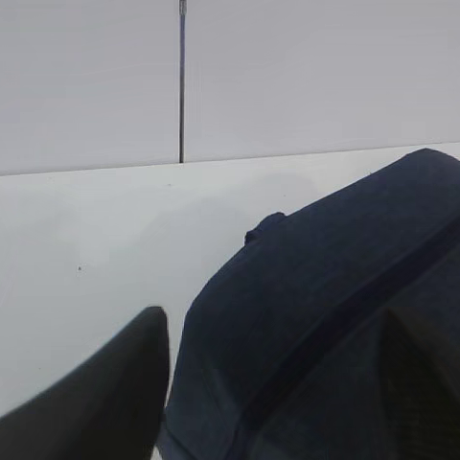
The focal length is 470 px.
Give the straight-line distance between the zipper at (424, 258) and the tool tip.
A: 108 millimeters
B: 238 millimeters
A
